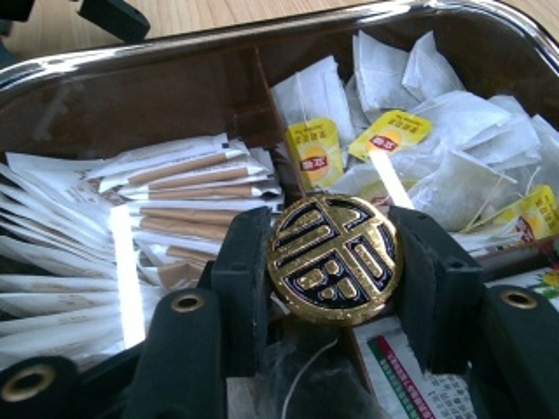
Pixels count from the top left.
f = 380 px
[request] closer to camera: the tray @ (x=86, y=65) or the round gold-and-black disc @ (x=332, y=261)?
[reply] the round gold-and-black disc
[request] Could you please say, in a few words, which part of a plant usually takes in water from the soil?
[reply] The roots
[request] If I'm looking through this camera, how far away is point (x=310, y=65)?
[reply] roughly 0.19 m
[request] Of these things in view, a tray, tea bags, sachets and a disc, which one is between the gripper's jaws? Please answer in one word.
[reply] Disc
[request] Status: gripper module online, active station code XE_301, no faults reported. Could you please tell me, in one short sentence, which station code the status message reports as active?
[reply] The active station code is XE_301.
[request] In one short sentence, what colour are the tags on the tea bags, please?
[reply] The tags are mainly yellow.
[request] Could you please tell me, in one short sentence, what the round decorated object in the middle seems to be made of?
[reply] It seems to be made of metal.
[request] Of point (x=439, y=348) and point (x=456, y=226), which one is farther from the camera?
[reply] point (x=456, y=226)
